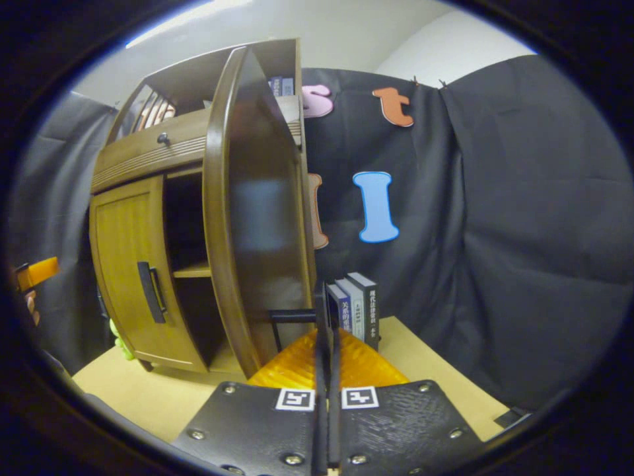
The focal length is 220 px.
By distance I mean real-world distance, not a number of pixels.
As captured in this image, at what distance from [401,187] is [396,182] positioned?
0.034 m

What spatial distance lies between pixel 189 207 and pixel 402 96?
117.0 centimetres

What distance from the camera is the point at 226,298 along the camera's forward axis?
0.082m

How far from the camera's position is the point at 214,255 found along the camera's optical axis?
0.081 meters

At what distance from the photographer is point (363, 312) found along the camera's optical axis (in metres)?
0.514

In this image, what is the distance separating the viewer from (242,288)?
0.087 meters

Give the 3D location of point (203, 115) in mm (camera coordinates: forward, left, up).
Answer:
(318, 236, 286)

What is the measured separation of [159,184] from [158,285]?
0.226m

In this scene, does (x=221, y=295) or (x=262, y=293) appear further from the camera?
(x=262, y=293)

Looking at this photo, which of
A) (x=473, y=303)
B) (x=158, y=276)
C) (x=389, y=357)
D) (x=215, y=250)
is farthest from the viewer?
(x=473, y=303)

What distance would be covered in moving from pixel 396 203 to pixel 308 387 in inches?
33.64

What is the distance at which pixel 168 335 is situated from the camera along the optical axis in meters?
0.324

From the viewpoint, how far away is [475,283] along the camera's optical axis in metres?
0.739

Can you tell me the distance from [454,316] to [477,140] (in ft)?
3.326

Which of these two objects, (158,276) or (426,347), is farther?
(426,347)

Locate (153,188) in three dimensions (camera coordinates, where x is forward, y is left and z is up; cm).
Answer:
(31.4, 32.4, 11.3)

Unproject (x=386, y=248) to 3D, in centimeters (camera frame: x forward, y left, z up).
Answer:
(81.5, -27.7, -4.6)

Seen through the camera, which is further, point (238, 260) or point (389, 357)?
point (389, 357)

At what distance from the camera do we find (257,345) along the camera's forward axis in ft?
0.291

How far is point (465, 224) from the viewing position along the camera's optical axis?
0.823 meters

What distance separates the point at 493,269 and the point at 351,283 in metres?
0.626

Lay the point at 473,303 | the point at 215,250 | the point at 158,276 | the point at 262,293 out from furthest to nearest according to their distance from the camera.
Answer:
the point at 473,303
the point at 158,276
the point at 262,293
the point at 215,250

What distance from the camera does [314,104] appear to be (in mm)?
757
